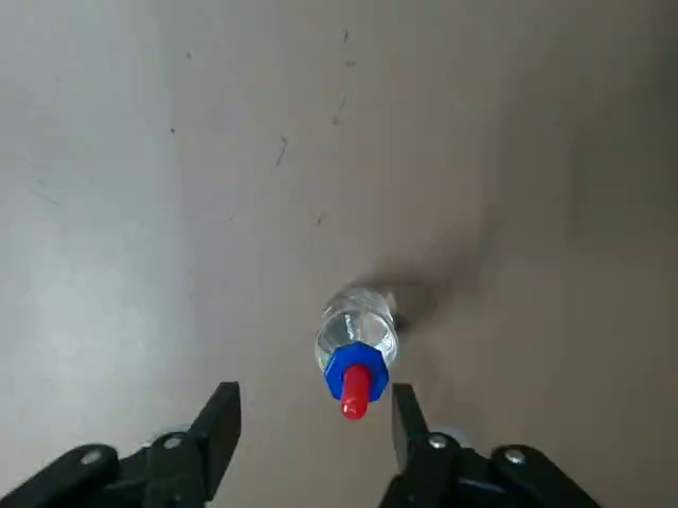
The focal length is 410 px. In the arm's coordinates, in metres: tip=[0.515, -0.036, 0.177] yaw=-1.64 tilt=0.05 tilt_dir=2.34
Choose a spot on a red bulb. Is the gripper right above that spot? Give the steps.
Red bulb: pixel (356, 392)
Spot straight below the gripper: (336, 295)
Error right in the picture ≈ 0.015 m
Error up in the picture ≈ -0.023 m
Picture right, in the arm's axes = (cos(yaw), sin(yaw)) = (cos(-1.64), sin(-1.64)) = (-0.069, -0.998)
Picture up, in the arm's axes = (-sin(yaw), cos(yaw)) = (0.998, -0.069)
Move = error right × picture right + error up × picture up = 0.015 × (-0.069, -0.998) + (-0.023) × (0.998, -0.069) = (-0.024, -0.013) m
New position = tip + move = (0.515, -0.036) + (-0.024, -0.013) = (0.491, -0.049) m
Length of the move = √((-0.024)² + (-0.013)²) = 0.027 m
Lined up (within 0.02 m)? 0.027 ≥ 0.02, so no
